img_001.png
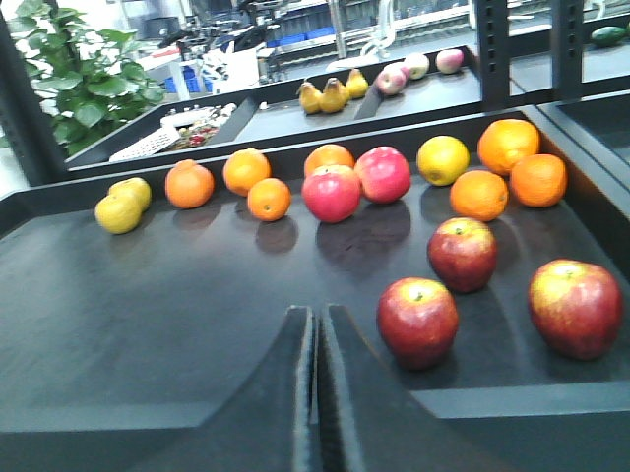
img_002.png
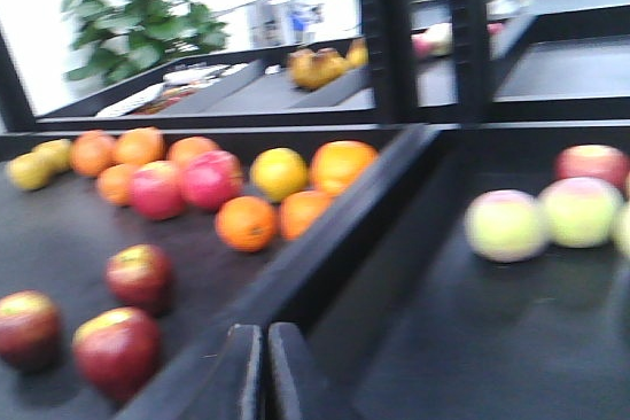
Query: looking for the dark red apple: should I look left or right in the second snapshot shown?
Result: left
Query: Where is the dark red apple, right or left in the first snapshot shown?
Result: right
